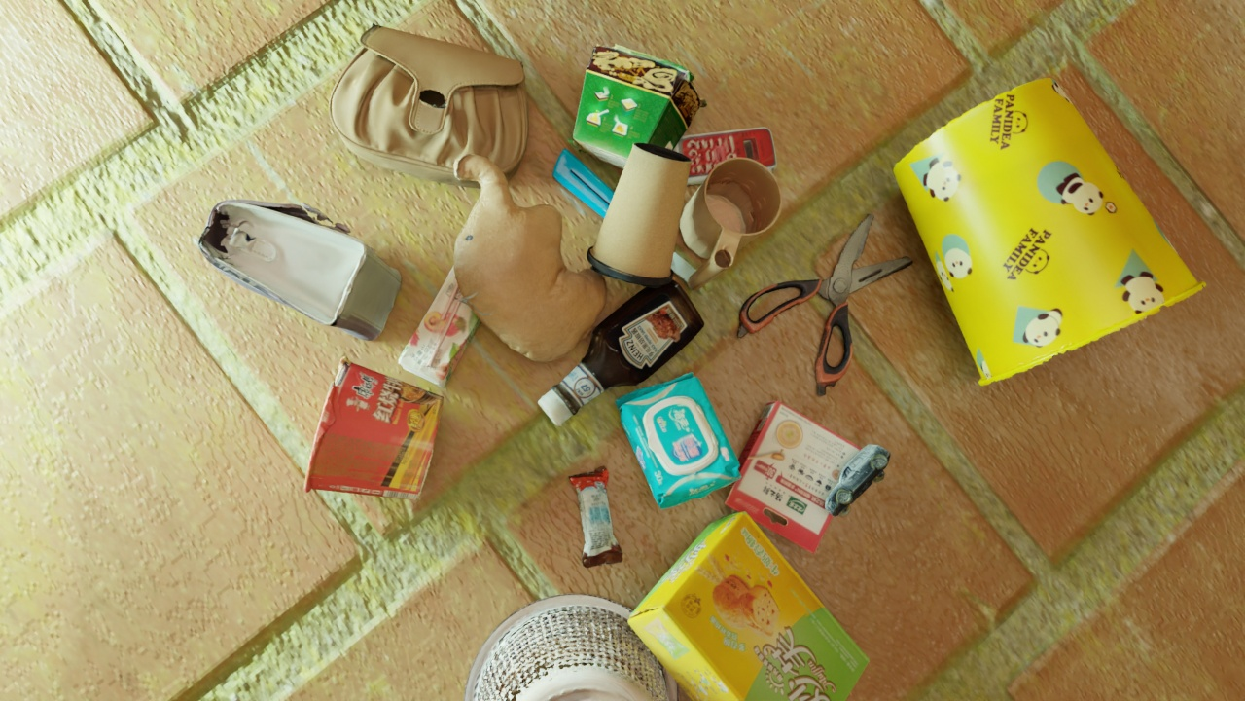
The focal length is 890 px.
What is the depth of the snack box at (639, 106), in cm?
95.6
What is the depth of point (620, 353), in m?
0.934
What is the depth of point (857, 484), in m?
0.917
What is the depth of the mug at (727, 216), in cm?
95.2
